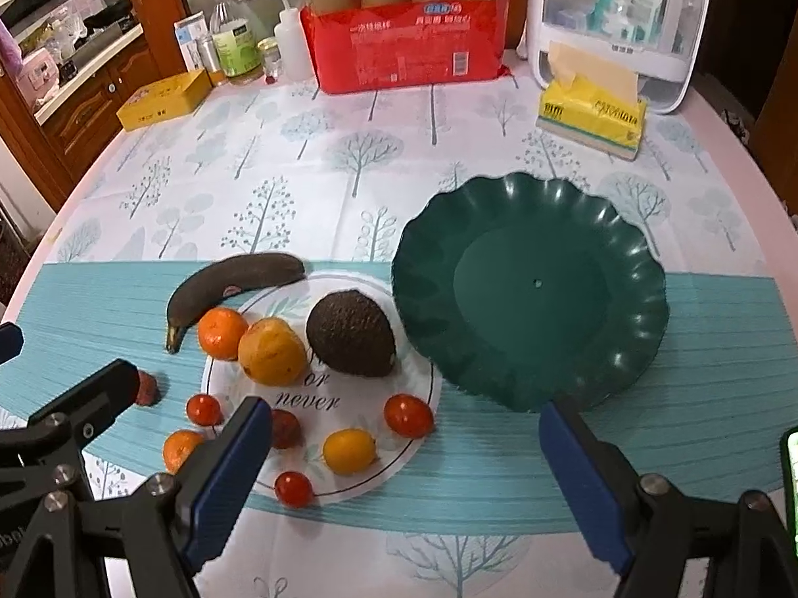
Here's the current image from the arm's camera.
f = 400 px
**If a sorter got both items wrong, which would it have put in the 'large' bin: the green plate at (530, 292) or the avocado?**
The avocado.

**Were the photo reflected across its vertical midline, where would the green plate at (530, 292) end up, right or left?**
Left.

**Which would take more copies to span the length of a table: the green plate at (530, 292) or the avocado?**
The avocado.

